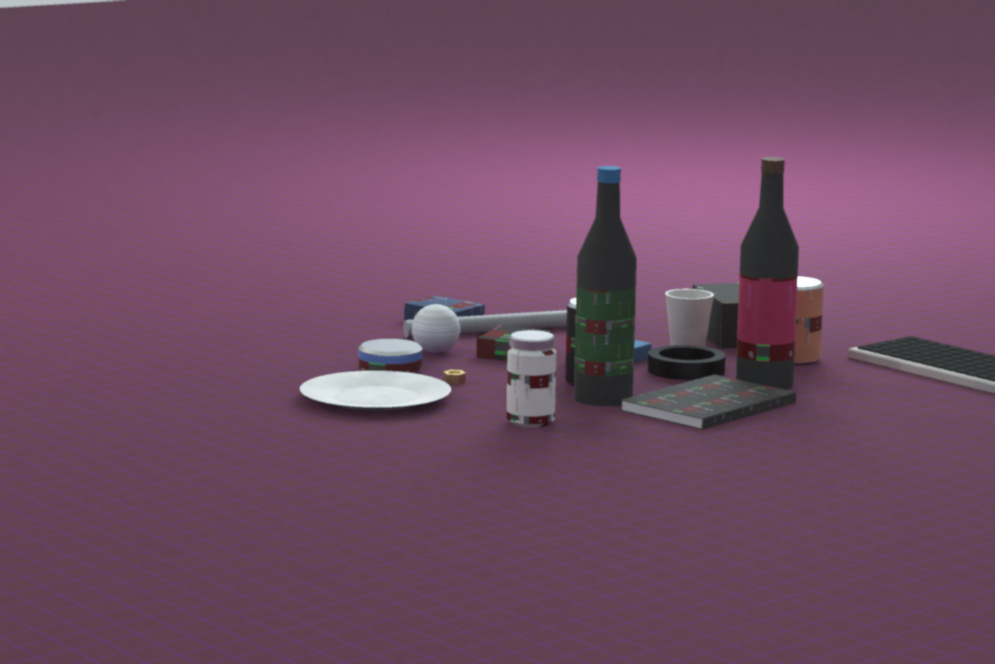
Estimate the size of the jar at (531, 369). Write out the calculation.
Actual size ~ 11.9 cm
Edges: (530, 427), (532, 330)
Size in the image = sqrt((532 - 530)**2 + (427 - 330)**2) = 97 px
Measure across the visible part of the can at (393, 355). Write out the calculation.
Actual size ~ 8.4 cm
Edges: (358, 353), (422, 357)
Size in the image = sqrt((422 - 358)**2 + (357 - 353)**2) = 64 px
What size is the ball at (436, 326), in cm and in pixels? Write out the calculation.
Actual size ~ 6.5 cm
Edges: (436, 305), (436, 352)
Size in the image = 352 - 305 = 47 px
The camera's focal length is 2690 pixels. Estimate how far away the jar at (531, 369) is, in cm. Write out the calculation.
Depth = focal length * actual size / size in the image = 2690 * 11.9 / 97 = 330.0 cm
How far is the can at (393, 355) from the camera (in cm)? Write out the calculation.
Depth = focal length * actual size / size in the image = 2690 * 8.4 / 64 = 353.1 cm
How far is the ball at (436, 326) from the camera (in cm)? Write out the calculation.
Depth = focal length * actual size / size in the image = 2690 * 6.5 / 47 = 372.0 cm
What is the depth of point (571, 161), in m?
5.361
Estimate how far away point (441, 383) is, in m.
3.475
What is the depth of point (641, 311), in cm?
399.1
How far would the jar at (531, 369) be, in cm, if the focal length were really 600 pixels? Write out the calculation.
Depth = focal length * actual size / size in the image = 600 * 11.9 / 97 = 73.6 cm
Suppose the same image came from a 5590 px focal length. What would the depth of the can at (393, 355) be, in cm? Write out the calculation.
Depth = focal length * actual size / size in the image = 5590 * 8.4 / 64 = 733.7 cm
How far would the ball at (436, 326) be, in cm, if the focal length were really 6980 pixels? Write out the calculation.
Depth = focal length * actual size / size in the image = 6980 * 6.5 / 47 = 965.3 cm
